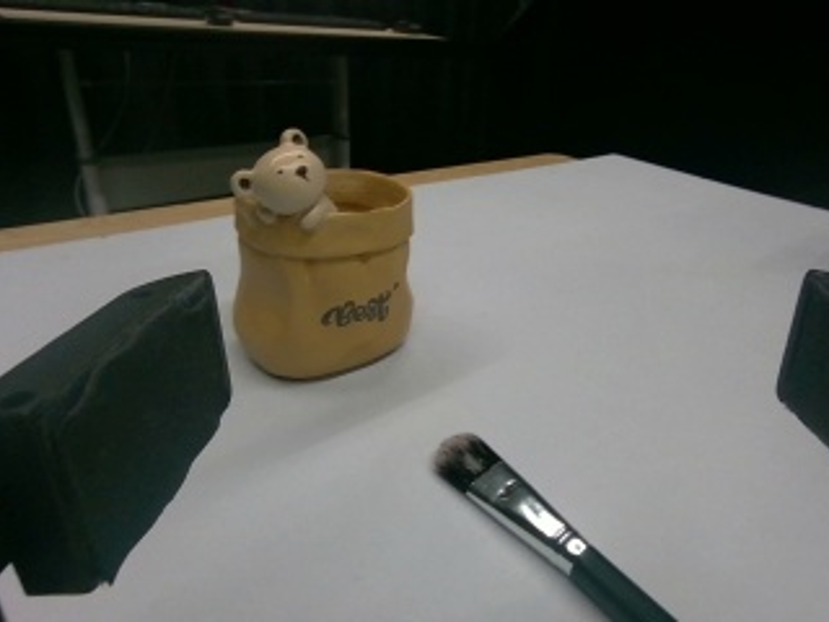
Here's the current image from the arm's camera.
Judging by the image, how wide do you think the tan sack-shaped pot at pixel (327, 278) is, in mm?
Approx. 72 mm.
The black-handled makeup brush at pixel (545, 527) — depth, in mm?
Approx. 186 mm.
i need the depth for the tan sack-shaped pot at pixel (327, 278)
Measure in mm.
Approx. 233 mm.
